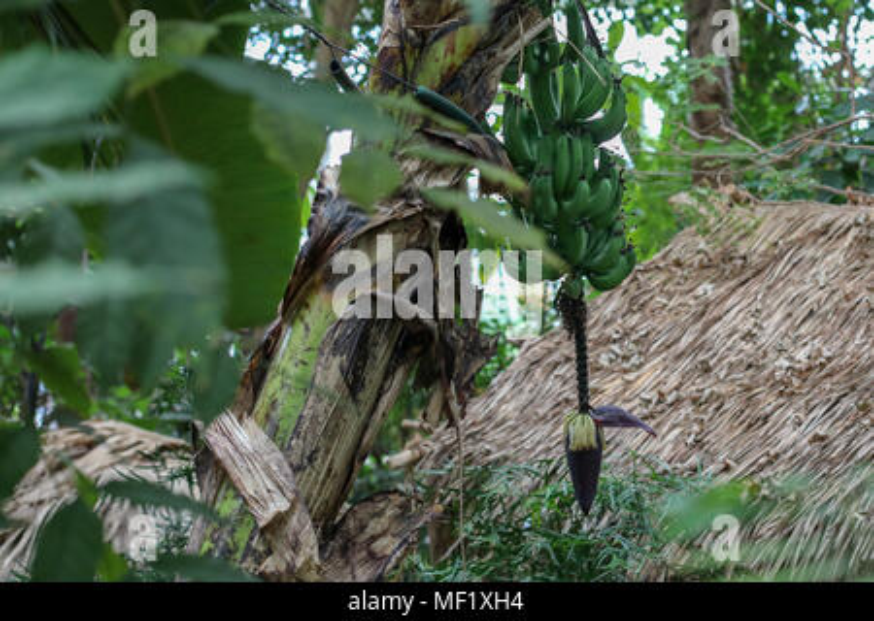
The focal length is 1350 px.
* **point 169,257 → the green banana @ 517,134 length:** 1.52 meters
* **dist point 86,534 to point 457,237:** 1.25 meters
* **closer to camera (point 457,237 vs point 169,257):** Point 169,257
